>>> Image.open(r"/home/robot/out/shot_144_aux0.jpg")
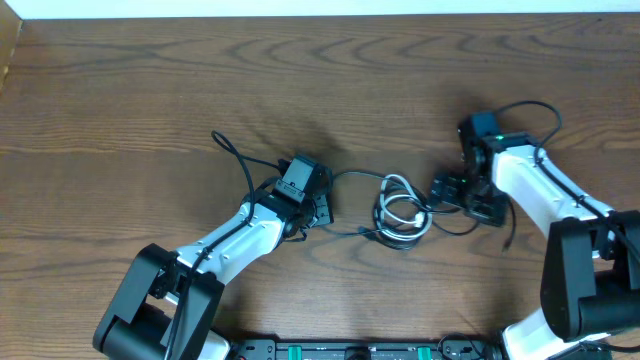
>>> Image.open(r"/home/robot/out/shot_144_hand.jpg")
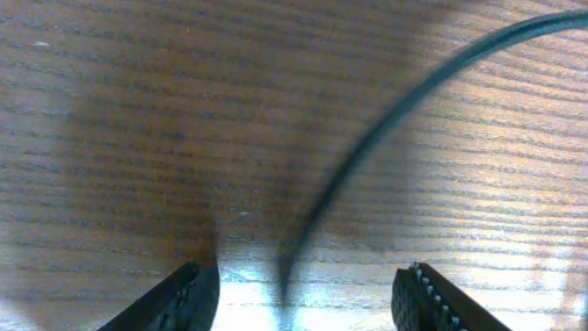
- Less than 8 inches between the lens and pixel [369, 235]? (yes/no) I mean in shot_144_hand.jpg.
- yes
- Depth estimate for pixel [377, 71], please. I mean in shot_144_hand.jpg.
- Looks like 4 inches.
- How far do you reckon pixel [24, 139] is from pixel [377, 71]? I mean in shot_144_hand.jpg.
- 3 inches or so.
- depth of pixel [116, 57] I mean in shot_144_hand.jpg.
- Around 3 inches.
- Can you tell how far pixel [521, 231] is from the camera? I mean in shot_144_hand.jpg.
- That's 5 inches.
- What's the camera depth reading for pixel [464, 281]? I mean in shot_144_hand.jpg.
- Pixel [464, 281] sits about 5 inches away.
